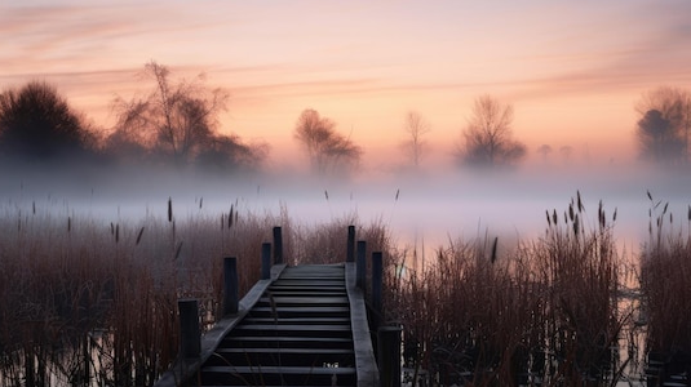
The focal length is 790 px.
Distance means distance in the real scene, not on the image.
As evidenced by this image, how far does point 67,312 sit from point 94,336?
1.38 metres

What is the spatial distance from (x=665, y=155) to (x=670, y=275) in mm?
44588

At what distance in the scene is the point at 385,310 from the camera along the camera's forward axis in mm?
9519

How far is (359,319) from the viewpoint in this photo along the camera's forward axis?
24.5ft

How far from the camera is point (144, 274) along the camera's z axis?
7.68 m

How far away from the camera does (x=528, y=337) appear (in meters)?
7.92

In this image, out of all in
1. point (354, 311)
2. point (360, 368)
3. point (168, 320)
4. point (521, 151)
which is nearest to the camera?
point (360, 368)

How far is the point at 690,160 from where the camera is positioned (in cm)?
5188

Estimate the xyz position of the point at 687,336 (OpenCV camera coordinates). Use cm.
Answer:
(349, 146, 811)

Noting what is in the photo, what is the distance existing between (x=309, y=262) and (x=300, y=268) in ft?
10.1

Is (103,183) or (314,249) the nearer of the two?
(314,249)

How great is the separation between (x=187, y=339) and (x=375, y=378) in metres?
1.66

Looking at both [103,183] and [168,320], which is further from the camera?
[103,183]

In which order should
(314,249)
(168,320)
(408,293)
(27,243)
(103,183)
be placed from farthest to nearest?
(103,183)
(314,249)
(27,243)
(408,293)
(168,320)

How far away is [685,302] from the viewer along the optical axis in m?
8.13

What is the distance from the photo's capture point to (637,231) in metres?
32.6

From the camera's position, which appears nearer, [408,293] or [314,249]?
[408,293]

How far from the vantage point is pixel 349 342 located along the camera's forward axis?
697 centimetres

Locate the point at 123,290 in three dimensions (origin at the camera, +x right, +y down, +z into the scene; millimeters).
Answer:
(-2094, 919, 7394)

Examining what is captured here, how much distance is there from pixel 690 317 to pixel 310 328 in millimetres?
3909

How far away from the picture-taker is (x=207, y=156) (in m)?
38.5

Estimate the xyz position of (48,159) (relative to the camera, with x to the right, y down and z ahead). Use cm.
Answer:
(-1279, -147, 3366)

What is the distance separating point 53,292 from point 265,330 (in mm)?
4531
